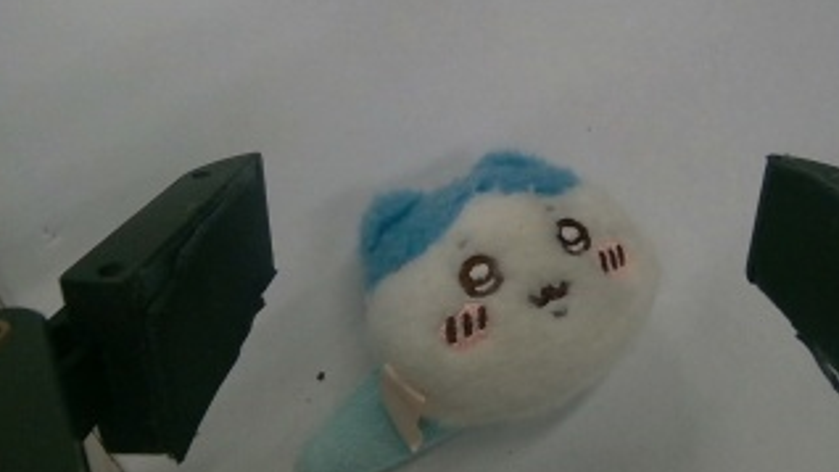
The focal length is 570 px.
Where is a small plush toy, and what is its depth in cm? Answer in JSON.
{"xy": [507, 259], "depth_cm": 10.8}
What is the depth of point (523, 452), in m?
0.126
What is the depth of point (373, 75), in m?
0.157
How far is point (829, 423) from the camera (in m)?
0.139
